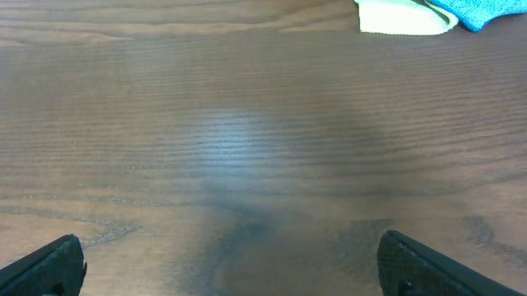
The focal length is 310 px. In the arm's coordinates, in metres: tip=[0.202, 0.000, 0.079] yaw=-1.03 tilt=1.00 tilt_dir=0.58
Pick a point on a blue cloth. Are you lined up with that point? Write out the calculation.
Blue cloth: at (480, 0)
Going straight down, the gripper lands at: (232, 293)
Error right in the image: about 0.209 m
Error up in the image: about 0.218 m
Image right, in the arm's axes = (cos(yaw), sin(yaw)) = (cos(-1.03), sin(-1.03)) = (0.515, -0.857)
Image up, in the arm's axes = (-sin(yaw), cos(yaw)) = (0.857, 0.515)
Move = error right * image right + error up * image up = 0.209 * (0.515, -0.857) + 0.218 * (0.857, 0.515) = (0.294, -0.067) m
Target = tip + move = (0.202, 0.000) + (0.294, -0.067) = (0.496, -0.067) m
Distance to move = sqrt(0.294^2 + (-0.067)^2) = 0.302 m
Lined up (within 0.02 m)? 0.302 >= 0.02, so no
